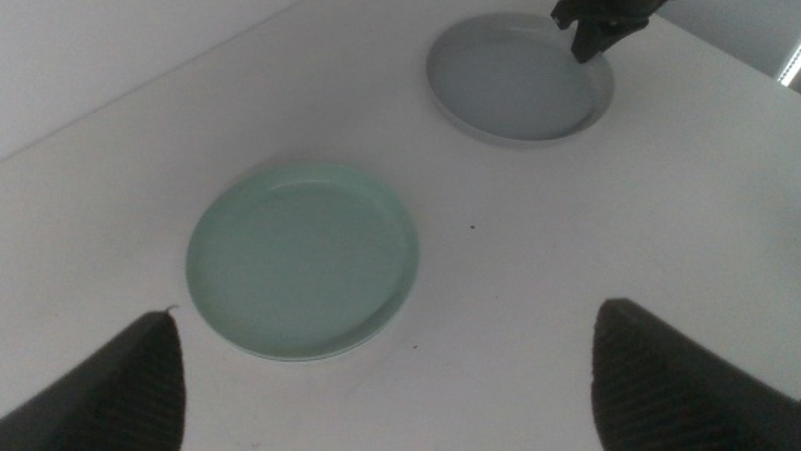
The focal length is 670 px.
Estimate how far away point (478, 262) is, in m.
0.57
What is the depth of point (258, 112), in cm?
68.8
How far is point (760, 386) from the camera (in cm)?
8.7
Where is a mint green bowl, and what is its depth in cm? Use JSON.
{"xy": [302, 252], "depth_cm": 57.8}
